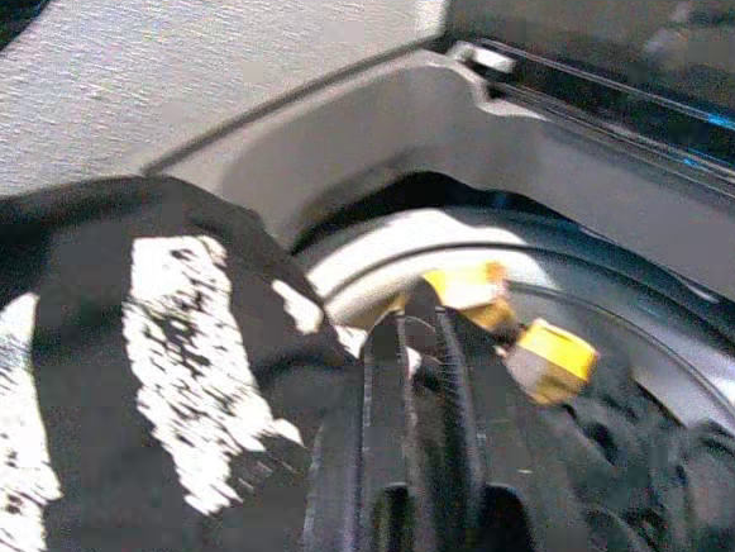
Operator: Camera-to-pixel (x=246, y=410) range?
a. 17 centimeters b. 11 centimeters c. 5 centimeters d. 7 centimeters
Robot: a. 17 centimeters
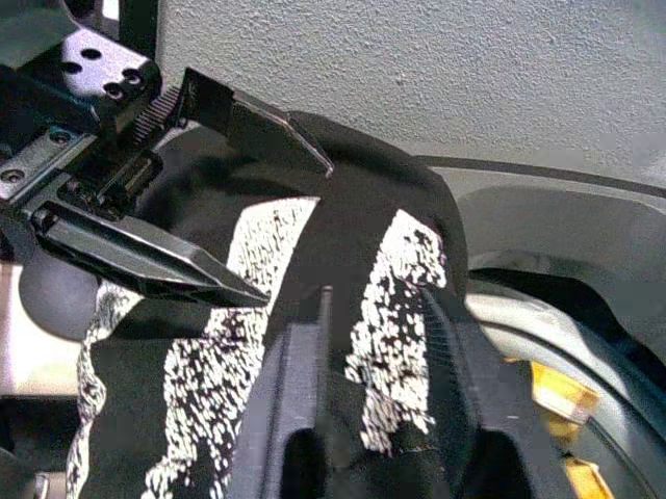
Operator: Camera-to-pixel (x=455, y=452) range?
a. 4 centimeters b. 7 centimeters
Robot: b. 7 centimeters
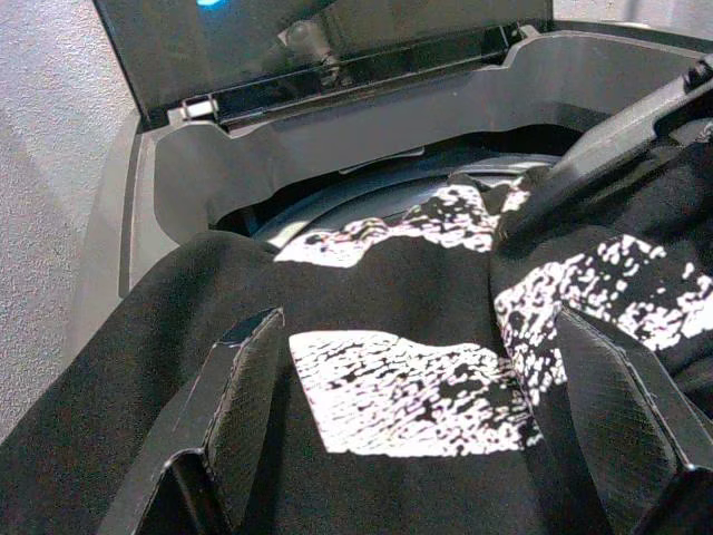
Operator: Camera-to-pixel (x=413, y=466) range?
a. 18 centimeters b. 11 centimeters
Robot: b. 11 centimeters
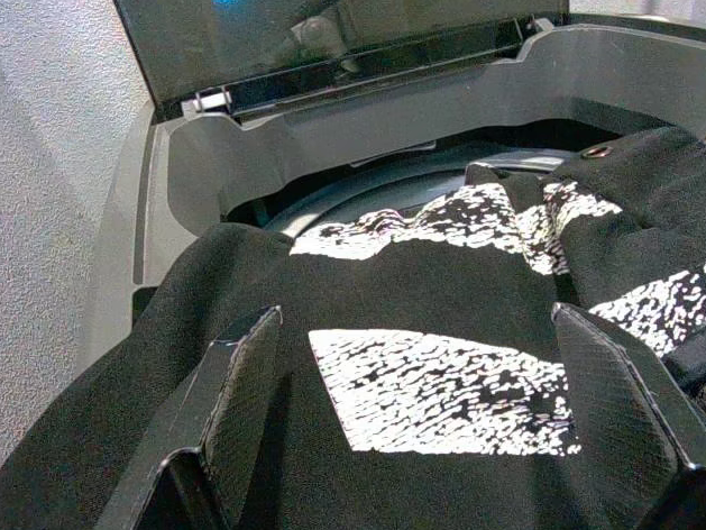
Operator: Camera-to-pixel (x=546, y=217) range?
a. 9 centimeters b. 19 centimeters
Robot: b. 19 centimeters
